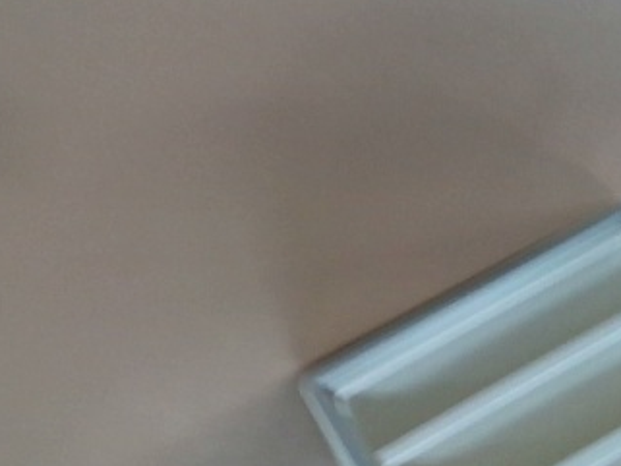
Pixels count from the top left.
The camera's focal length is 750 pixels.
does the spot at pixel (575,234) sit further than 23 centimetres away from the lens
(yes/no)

yes

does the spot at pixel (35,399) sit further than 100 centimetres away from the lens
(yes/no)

no

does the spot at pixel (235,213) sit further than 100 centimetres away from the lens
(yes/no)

no

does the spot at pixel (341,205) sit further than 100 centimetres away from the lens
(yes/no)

no

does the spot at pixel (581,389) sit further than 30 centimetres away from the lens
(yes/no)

yes

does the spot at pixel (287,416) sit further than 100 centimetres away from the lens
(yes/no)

no

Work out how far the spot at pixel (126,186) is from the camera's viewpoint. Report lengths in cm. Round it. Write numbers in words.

forty centimetres

